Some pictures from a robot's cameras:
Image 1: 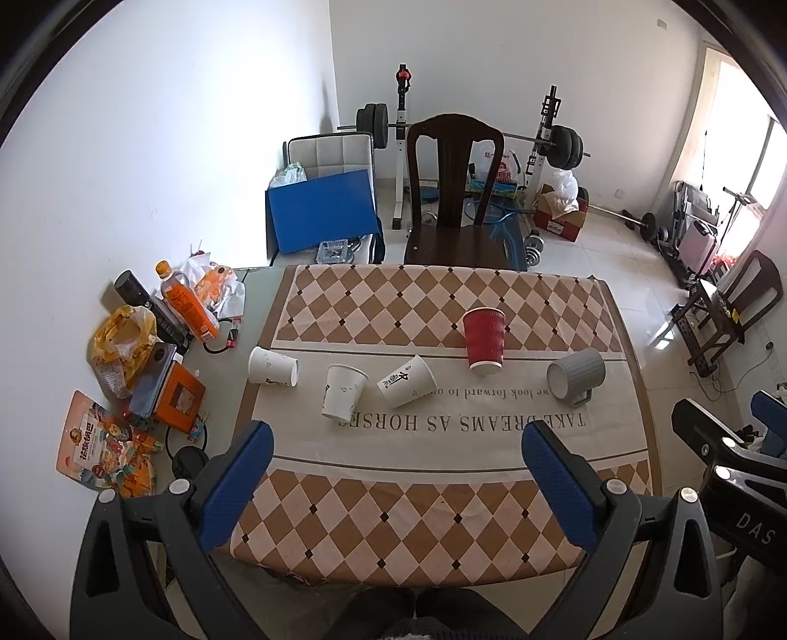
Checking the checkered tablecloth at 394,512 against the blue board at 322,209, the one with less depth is the checkered tablecloth.
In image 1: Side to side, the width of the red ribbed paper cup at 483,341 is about 8cm.
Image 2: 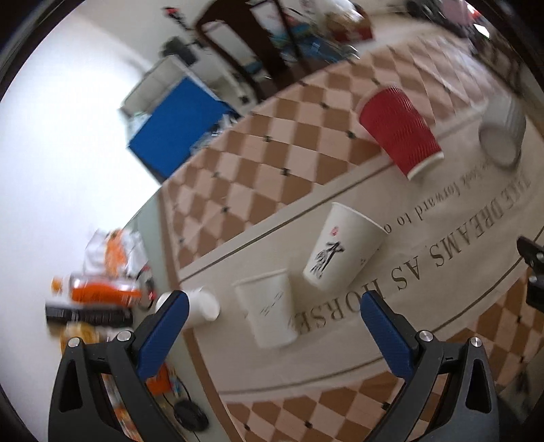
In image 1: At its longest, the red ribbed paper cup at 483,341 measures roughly 13cm.
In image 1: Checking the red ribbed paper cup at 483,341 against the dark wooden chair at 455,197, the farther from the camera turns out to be the dark wooden chair.
